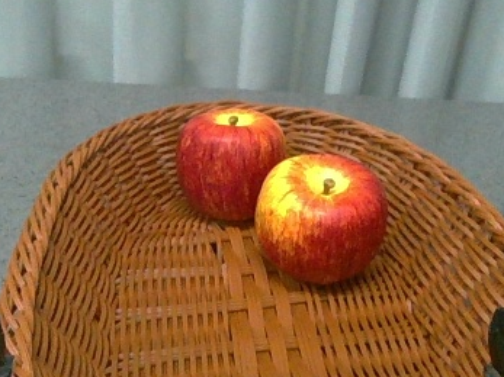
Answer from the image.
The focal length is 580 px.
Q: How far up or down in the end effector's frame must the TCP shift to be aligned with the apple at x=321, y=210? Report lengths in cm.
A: 8 cm down
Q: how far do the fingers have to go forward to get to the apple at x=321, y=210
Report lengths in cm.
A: 17 cm
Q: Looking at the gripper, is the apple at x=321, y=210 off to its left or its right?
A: Right
